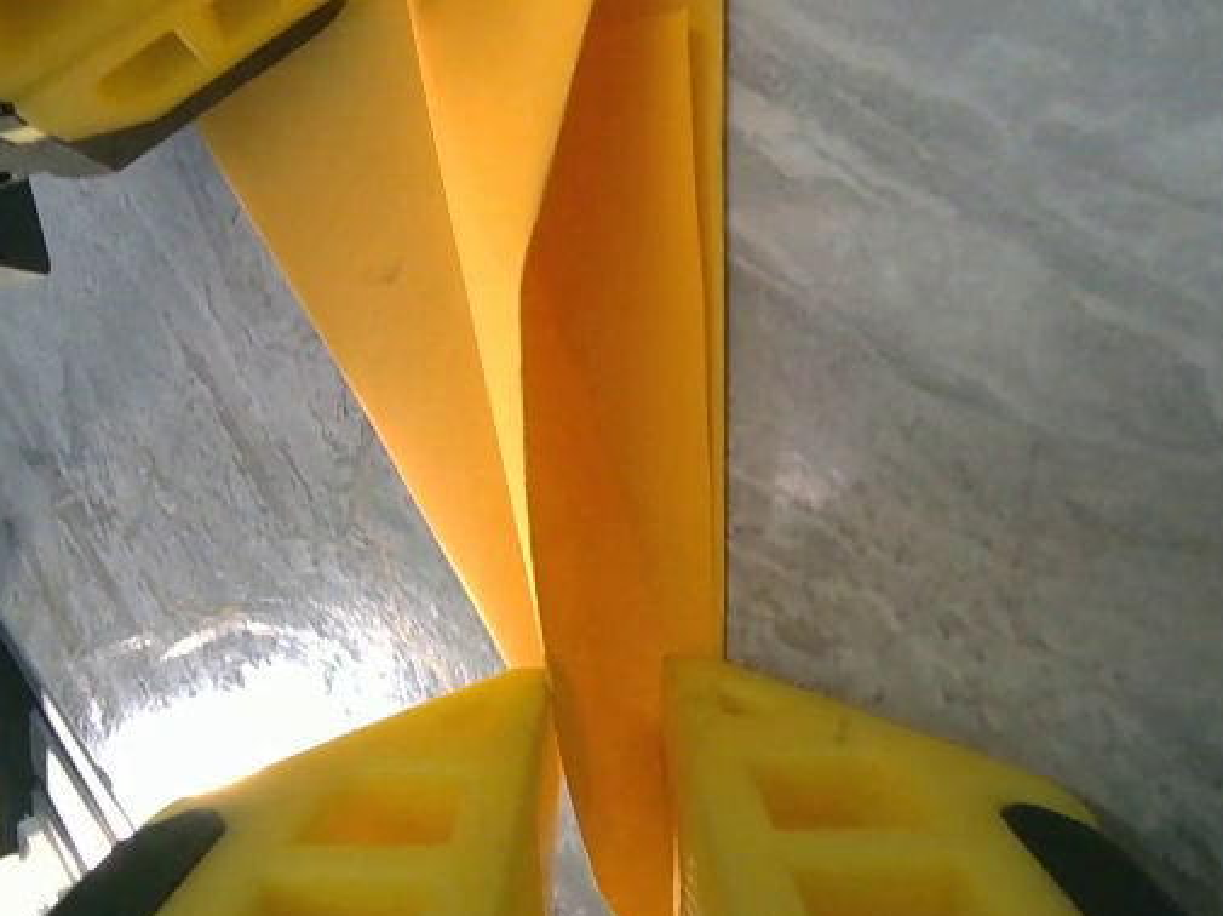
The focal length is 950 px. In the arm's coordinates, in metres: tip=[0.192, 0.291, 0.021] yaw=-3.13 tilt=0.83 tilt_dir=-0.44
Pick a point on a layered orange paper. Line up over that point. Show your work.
Layered orange paper: at (480, 178)
Where the gripper would land: (631, 699)
Error right in the image: about -0.022 m
Error up in the image: about 0.053 m
Image right, in the arm's axes = (cos(yaw), sin(yaw)) = (cos(-3.13), sin(-3.13)) = (-1.000, -0.012)
Image up, in the arm's axes = (-sin(yaw), cos(yaw)) = (0.012, -1.000)
Move = error right * image right + error up * image up = -0.022 * (-1.000, -0.012) + 0.053 * (0.012, -1.000) = (0.023, -0.053) m
New position = tip + move = (0.192, 0.291) + (0.023, -0.053) = (0.215, 0.238) m
Length of the move = sqrt(0.023^2 + (-0.053)^2) = 0.058 m
Already lined up (within 0.02 m)? 0.058 >= 0.02, so no
